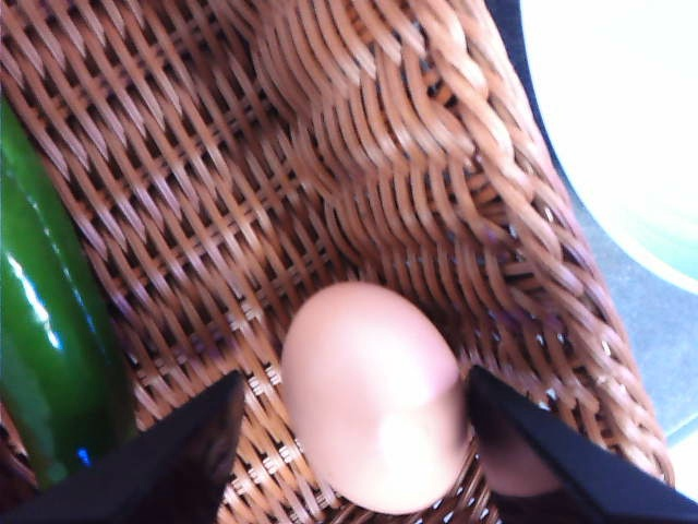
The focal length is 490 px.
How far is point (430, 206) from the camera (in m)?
0.112
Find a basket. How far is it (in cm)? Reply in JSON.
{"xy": [248, 153], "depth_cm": 13.2}
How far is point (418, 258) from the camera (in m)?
0.124
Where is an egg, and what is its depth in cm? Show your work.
Pixel: (374, 397)
Endpoints: (290, 419), (459, 376)
Size in pixels = √((459 - 290)² + (419 - 376)²) = 174 px
True size ≈ 4.3 cm
Distance = focal length · true size / size in pixels = 490 · 4.3 / 174 = 12.1 cm
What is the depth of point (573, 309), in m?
0.102
